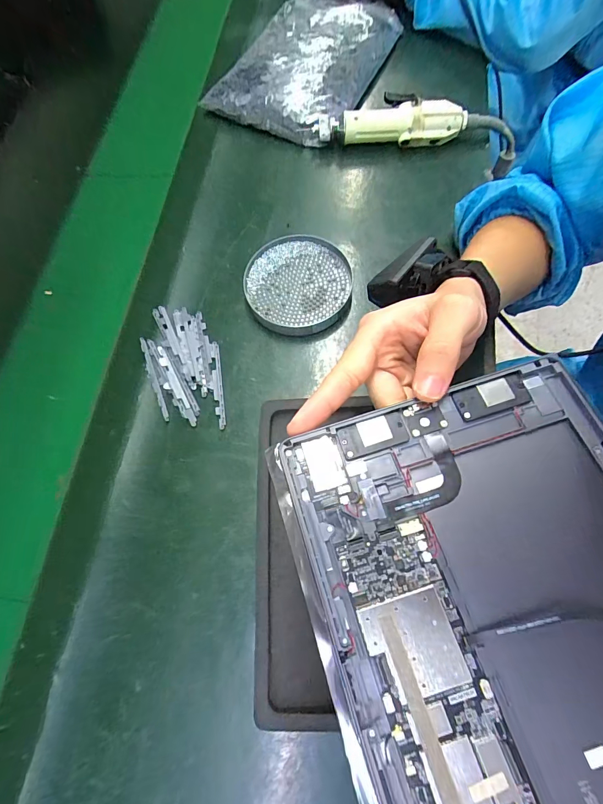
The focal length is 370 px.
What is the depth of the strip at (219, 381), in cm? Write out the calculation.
Edge pixels: (213, 342), (222, 430)
Physical span across the line of sight ≈ 9.0 cm
Span in the image = √((222 - 213)² + (430 - 342)²) = 88 px
Distance from the camera = focal length × physical span / span in the image = 370 × 9.0 / 88 = 37.8 cm
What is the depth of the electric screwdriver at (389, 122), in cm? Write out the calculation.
Edge pixels: (313, 122), (468, 122)
Physical span across the line of sight ≈ 19.4 cm
Span in the image = 468 - 313 = 155 px
Distance from the camera = focal length × physical span / span in the image = 370 × 19.4 / 155 = 46.3 cm
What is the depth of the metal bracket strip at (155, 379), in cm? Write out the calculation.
Edge pixels: (143, 338), (166, 422)
Physical span across the line of sight ≈ 8.9 cm
Span in the image = √((166 - 143)² + (422 - 338)²) = 87 px
Distance from the camera = focal length × physical span / span in the image = 370 × 8.9 / 87 = 37.9 cm
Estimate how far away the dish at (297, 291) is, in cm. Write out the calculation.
Edge pixels: (243, 285), (352, 285)
Physical span across the line of sight ≈ 12.0 cm
Span in the image = 352 - 243 = 109 px
Distance from the camera = focal length × physical span / span in the image = 370 × 12.0 / 109 = 40.7 cm
